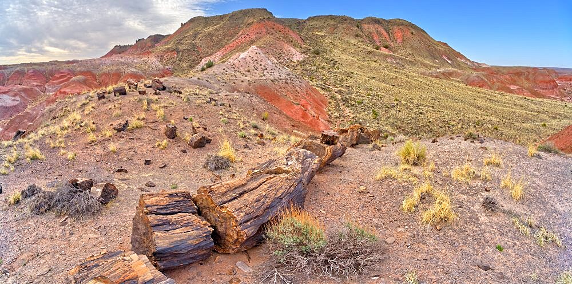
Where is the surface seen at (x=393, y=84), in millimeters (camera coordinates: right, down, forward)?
(12816, -6833, 35781)

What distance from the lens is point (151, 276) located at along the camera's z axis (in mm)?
3828

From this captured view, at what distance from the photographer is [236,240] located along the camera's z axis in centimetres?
516

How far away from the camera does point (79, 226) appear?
607 centimetres

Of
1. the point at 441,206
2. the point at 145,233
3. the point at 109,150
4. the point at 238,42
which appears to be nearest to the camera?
the point at 145,233

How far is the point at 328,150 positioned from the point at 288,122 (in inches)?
430

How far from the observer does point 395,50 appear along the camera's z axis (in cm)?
6134

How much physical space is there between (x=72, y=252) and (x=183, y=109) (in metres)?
10.6

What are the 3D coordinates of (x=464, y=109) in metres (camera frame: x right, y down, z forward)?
(16.63, -3.02, 28.09)

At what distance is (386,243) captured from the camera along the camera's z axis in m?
5.61

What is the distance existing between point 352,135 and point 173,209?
30.1 ft

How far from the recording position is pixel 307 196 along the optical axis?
7.64 metres

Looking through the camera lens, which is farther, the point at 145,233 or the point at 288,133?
the point at 288,133

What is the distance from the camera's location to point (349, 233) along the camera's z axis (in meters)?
5.41

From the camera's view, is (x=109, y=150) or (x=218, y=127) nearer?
(x=109, y=150)

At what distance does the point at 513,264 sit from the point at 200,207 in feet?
17.5

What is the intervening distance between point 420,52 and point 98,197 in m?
66.1

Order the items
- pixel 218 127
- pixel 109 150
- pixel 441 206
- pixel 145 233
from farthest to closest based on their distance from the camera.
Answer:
1. pixel 218 127
2. pixel 109 150
3. pixel 441 206
4. pixel 145 233

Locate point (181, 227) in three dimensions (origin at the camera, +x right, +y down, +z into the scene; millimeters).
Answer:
(-1701, 1377, 4879)

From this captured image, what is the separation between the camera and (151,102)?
15.2m

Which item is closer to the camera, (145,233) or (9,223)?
(145,233)

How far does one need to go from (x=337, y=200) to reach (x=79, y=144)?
984 cm

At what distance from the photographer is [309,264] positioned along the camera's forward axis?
485cm
